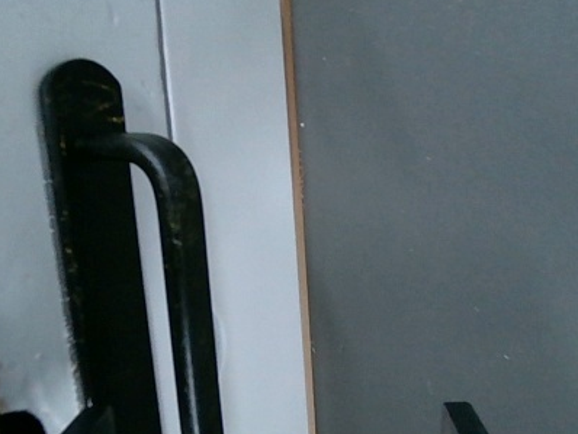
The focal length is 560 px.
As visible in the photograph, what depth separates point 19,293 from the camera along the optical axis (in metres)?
0.144

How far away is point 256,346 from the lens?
26.4 cm

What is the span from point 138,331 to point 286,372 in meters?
0.133

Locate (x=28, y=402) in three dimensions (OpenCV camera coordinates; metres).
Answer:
(-0.067, 0.048, 0.146)

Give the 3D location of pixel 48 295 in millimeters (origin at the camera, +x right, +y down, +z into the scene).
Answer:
(-64, 21, 153)

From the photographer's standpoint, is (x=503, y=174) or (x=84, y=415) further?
(x=503, y=174)

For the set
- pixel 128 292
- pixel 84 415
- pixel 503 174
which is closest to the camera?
pixel 84 415

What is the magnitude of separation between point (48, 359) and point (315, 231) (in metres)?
0.183

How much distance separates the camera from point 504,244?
0.275 m

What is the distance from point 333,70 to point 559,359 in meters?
0.187

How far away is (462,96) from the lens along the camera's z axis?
272 mm

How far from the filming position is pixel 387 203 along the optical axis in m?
0.296

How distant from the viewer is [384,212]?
0.298m

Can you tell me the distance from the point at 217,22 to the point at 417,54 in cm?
10.4

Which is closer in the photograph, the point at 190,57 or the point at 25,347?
the point at 25,347

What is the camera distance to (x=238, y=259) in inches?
9.68

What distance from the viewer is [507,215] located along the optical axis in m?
0.272

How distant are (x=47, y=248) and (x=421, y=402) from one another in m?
0.229

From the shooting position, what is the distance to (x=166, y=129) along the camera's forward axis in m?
0.199

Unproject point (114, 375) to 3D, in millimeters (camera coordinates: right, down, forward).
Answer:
(-53, 48, 173)

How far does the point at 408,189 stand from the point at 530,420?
0.449 ft

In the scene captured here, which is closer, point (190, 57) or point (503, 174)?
point (190, 57)

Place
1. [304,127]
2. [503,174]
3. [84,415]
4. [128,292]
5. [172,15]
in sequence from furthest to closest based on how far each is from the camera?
[304,127], [503,174], [172,15], [128,292], [84,415]
